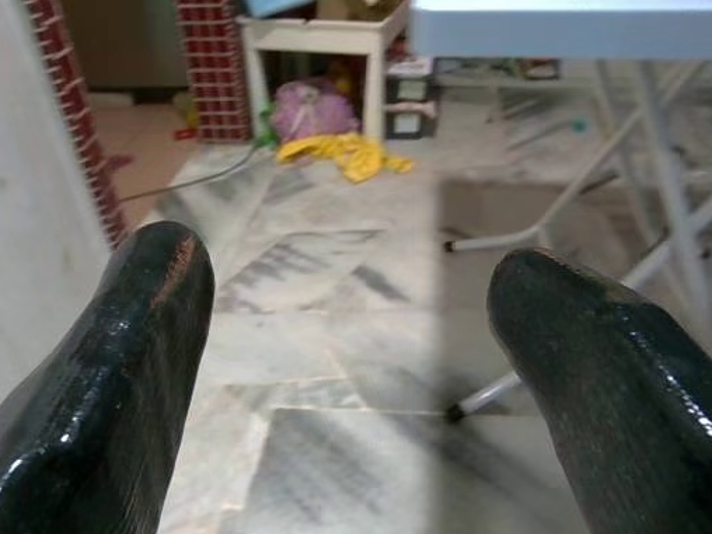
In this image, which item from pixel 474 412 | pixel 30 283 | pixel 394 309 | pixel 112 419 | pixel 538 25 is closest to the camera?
pixel 112 419

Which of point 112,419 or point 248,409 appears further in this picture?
point 248,409

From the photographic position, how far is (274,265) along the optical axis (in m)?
1.385

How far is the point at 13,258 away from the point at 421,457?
72.4cm

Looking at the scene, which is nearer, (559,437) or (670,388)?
(670,388)

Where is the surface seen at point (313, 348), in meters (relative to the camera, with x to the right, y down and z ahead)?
(-0.088, 0.166, 1.174)

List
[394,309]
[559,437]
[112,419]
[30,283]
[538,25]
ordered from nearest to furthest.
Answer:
[112,419] → [559,437] → [538,25] → [30,283] → [394,309]

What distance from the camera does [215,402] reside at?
3.506 feet

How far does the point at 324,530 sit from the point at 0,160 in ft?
2.415

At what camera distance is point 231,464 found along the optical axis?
3.187 ft

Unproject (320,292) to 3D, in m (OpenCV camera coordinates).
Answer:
(-0.082, 0.057, 1.305)

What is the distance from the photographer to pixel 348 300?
1.282 meters

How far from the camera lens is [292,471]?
960 mm

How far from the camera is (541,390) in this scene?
0.092m

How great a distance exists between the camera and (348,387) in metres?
1.093

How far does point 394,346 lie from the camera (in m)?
1.171

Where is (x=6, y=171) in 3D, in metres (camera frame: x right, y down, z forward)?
(-0.517, -0.140, 0.807)

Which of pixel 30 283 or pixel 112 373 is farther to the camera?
pixel 30 283

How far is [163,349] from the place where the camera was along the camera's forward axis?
7.3cm

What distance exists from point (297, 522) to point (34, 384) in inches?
36.27

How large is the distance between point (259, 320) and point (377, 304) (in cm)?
26.0

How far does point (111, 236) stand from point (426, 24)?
2.502ft

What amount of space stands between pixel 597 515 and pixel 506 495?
3.064 feet
